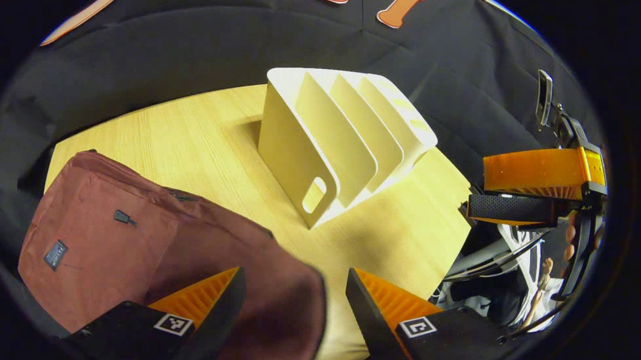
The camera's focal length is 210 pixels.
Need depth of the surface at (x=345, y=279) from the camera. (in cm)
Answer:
Approximately 33.1 cm.
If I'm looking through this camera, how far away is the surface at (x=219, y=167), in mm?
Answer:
Approximately 383 mm.
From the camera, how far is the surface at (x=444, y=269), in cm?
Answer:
Approximately 42.0 cm.
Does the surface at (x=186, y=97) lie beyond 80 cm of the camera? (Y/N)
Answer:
N.
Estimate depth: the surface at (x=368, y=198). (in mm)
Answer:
Approximately 469 mm.
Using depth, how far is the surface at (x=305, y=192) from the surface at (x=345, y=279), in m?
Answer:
Approximately 0.190 m.
